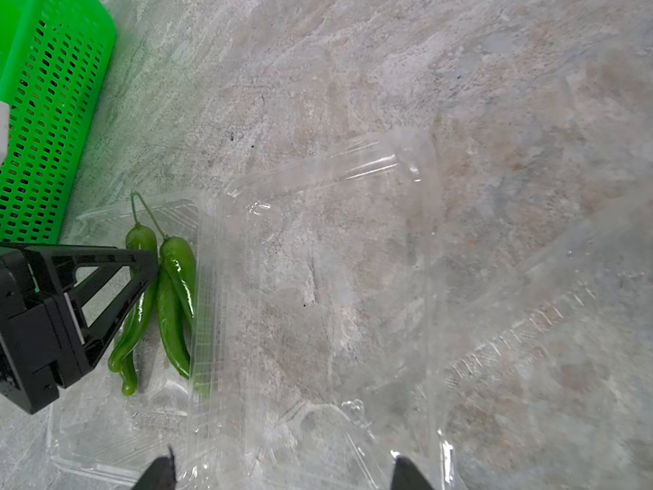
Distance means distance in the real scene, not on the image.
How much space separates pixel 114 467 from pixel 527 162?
1.177ft

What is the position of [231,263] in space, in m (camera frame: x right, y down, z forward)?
(-0.076, 0.013, 0.288)

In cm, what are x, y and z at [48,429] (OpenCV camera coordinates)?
(-25.3, 15.6, 31.4)

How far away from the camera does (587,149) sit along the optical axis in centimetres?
22.6

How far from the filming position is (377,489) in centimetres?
22.0

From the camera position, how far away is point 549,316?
0.213 metres

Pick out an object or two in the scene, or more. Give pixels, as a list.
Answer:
- open clear box [122,422]

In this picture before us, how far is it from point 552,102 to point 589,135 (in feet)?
0.088

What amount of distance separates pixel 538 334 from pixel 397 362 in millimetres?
76

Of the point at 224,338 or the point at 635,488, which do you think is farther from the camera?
the point at 224,338

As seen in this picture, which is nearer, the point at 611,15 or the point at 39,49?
the point at 611,15

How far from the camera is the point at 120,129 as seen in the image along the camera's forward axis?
363mm

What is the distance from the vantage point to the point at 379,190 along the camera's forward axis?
0.261 meters

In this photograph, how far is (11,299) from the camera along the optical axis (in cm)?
15.2

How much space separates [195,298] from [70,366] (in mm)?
98

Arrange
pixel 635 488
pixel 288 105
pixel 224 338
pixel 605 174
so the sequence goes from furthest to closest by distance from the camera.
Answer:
pixel 288 105 → pixel 224 338 → pixel 605 174 → pixel 635 488

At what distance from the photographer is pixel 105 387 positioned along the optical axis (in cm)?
30.3

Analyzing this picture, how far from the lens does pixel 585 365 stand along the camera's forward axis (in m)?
0.203
